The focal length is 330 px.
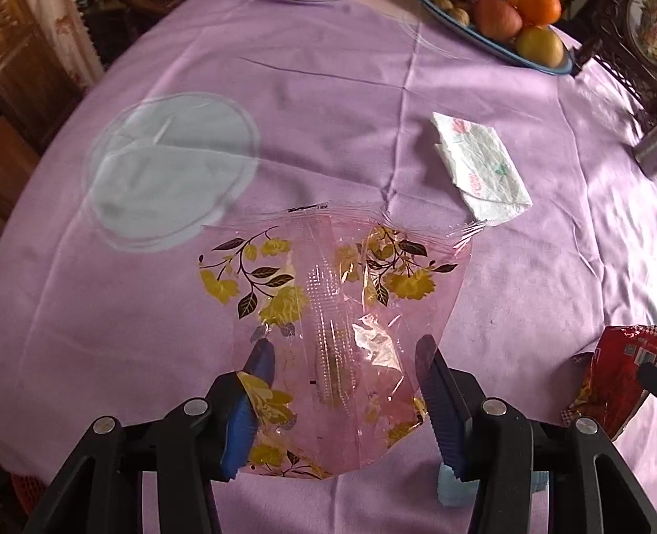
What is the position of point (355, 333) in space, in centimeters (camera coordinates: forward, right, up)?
(9.0, 0.7, -1.9)

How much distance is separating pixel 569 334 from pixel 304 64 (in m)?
0.358

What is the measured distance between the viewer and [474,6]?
1.089 ft

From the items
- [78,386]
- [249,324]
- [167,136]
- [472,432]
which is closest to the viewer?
[472,432]

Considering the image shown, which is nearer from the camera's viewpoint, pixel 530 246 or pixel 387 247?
pixel 387 247

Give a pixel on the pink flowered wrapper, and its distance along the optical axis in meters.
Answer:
[339,303], 0.090 meters

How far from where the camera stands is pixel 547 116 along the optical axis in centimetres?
31.5

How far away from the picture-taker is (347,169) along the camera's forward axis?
0.804 feet

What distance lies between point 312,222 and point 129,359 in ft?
0.556

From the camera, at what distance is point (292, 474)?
0.103 m

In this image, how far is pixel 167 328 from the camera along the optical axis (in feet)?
0.630

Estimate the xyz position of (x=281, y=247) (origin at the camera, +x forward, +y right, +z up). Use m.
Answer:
(0.093, -0.014, 0.005)

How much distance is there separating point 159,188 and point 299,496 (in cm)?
23.8

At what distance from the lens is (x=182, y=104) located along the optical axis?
252 millimetres

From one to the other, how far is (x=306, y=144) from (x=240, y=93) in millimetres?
89

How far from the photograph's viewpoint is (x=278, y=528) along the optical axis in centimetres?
15.3

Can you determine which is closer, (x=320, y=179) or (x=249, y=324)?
(x=249, y=324)

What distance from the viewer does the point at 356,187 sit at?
0.241 metres
